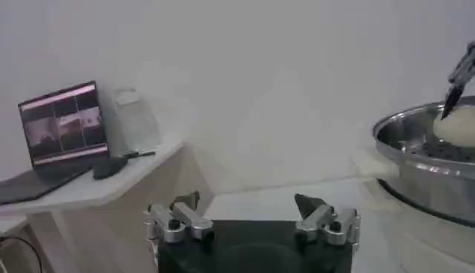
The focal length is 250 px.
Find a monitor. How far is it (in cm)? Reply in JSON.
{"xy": [61, 118], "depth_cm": 85.4}
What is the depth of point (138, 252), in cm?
100.7
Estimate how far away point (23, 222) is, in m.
1.042
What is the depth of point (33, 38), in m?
0.836
